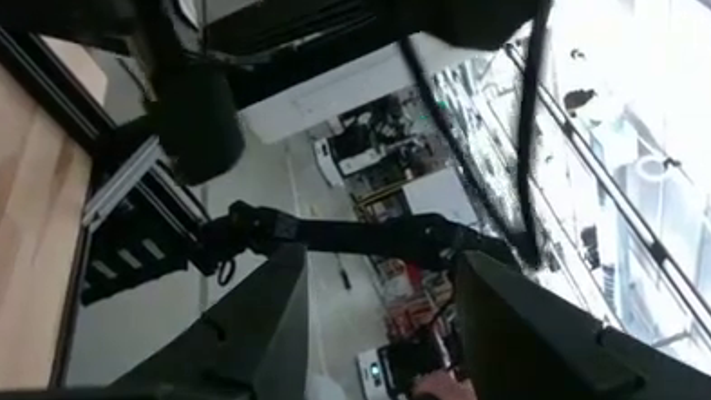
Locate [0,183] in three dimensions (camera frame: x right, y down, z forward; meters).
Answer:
(-0.339, -0.015, 0.546)

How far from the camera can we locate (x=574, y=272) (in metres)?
5.04

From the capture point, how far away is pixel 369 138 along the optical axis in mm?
5537

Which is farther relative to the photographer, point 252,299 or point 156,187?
point 156,187

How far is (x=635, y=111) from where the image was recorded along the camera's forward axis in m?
4.48

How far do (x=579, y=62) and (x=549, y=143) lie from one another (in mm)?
733

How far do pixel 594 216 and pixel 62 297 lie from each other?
495.8 centimetres

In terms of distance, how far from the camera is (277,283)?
0.288 ft

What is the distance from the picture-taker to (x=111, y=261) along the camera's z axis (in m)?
0.85

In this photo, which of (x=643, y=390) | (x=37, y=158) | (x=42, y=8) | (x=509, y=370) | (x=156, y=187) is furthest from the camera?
(x=156, y=187)

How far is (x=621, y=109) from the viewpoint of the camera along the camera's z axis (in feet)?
15.05

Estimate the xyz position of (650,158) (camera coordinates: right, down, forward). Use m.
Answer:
(2.208, -0.315, 4.429)

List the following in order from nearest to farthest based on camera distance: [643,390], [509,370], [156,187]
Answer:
[643,390], [509,370], [156,187]

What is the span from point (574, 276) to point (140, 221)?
4781 millimetres

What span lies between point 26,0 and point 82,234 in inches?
20.24

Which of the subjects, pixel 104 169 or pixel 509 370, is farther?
pixel 104 169

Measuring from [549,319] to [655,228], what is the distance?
16.780 feet

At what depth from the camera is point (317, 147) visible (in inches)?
225.02

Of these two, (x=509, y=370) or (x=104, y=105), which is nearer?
(x=509, y=370)

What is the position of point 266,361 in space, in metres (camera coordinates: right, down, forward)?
(-0.010, 0.018, 0.067)

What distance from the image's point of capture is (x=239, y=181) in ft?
12.61

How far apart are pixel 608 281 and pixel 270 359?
17.549 feet

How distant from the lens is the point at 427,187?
207.87 inches
